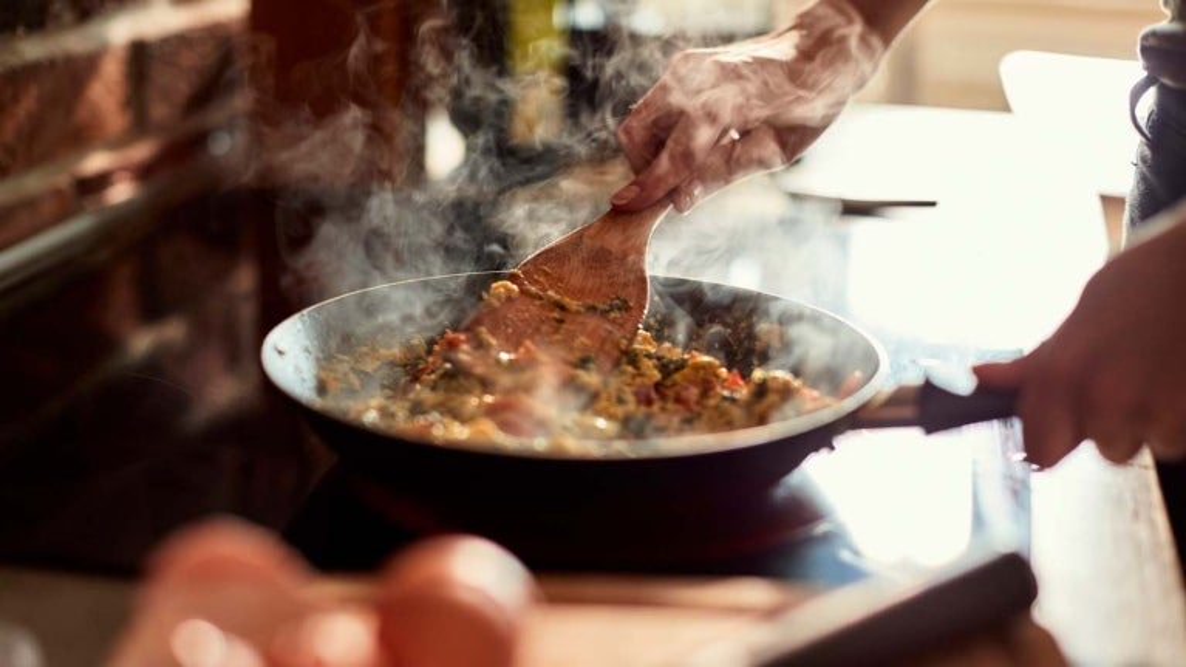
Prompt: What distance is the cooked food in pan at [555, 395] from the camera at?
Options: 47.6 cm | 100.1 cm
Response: 100.1 cm

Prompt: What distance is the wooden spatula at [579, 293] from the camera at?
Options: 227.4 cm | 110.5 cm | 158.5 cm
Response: 110.5 cm

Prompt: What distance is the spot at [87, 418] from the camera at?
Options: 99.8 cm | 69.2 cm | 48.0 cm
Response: 99.8 cm

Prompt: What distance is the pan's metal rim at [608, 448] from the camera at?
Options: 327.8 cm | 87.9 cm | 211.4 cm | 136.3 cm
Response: 87.9 cm

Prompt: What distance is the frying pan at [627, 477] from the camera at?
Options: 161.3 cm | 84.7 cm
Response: 84.7 cm

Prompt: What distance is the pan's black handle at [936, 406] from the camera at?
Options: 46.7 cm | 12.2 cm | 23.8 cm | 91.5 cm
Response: 91.5 cm

